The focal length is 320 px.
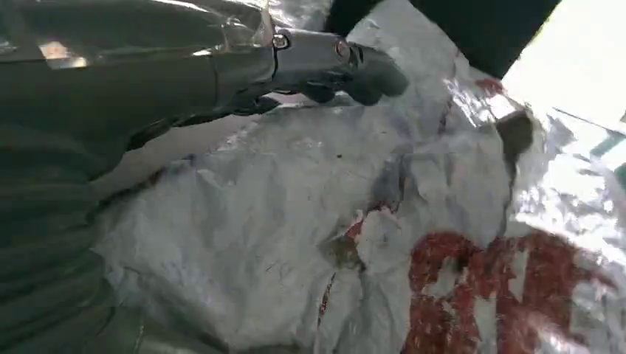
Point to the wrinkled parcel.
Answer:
(294, 221)

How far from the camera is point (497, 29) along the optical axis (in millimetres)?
237

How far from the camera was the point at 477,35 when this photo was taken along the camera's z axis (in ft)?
0.80

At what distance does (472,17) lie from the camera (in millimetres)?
236
